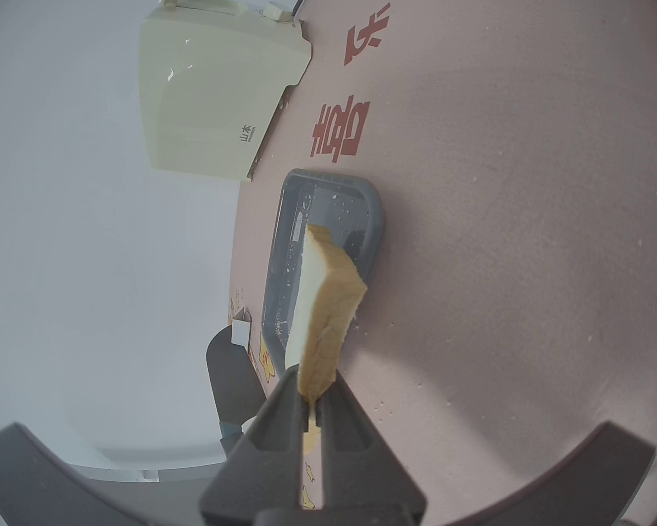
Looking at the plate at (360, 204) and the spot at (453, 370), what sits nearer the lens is the spot at (453, 370).
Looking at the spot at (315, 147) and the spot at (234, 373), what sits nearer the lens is the spot at (315, 147).
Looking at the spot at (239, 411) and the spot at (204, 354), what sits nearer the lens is the spot at (239, 411).
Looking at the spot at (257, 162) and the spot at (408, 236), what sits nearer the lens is the spot at (408, 236).
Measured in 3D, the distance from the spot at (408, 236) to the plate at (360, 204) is 3 centimeters.
